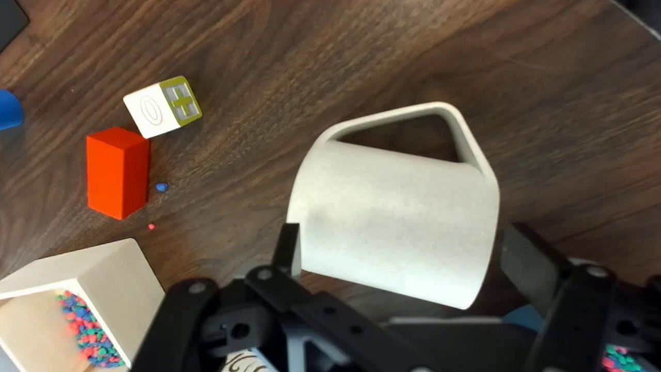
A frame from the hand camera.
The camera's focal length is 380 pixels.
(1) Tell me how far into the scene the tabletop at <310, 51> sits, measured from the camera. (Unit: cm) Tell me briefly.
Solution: Estimated at 24.2 centimeters.
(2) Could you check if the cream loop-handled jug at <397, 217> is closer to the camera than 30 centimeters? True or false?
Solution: True.
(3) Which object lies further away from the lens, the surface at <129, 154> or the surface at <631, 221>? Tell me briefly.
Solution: The surface at <129, 154> is more distant.
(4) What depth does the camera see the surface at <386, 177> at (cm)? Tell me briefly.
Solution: Maybe 18.7 centimeters.
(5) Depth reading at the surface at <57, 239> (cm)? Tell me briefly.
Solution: Close to 36.7 centimeters.
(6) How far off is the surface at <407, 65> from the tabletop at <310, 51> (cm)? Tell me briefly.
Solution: Roughly 6.2 centimeters.
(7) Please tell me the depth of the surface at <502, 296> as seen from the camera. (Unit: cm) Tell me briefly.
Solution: I'd estimate 28.3 centimeters.
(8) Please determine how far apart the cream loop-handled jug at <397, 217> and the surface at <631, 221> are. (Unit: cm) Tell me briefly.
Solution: roughly 16.8 centimeters
